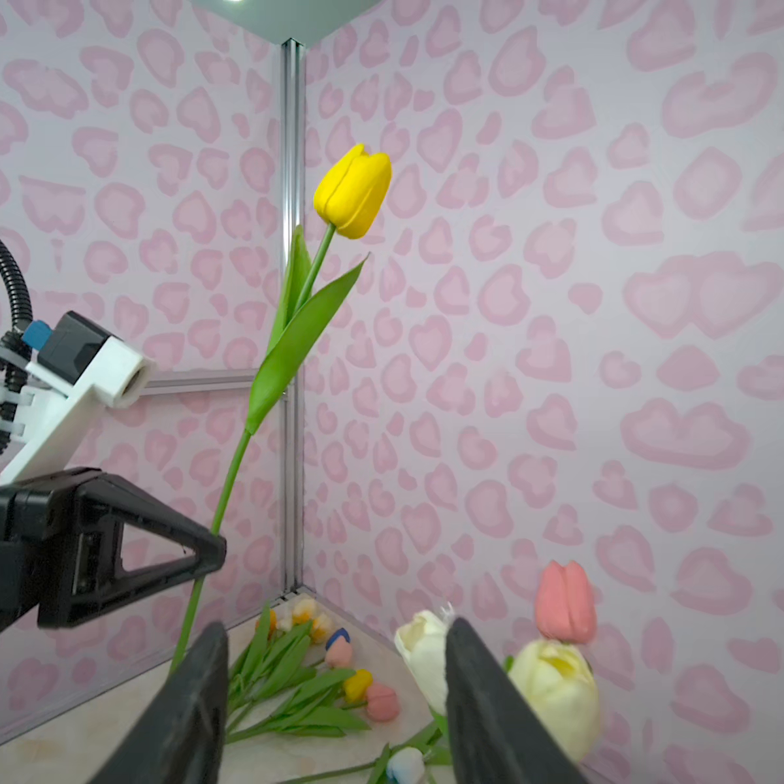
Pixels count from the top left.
How far should you strafe to line up with the broad leaf @ <274, 371>? Report lengths in centimeters. Number only. Positive means right.
Answer: -3.0
I want to know the distance between the gripper fingertips and the white tulip @ <553, 679>. Report lengths in centimeters. Number only.
Answer: 12.2
How far forward, along the gripper's axis, is the broad leaf @ <274, 371> from the tips of the jaws? Report lengths in centimeters. Number only.
Answer: 16.2
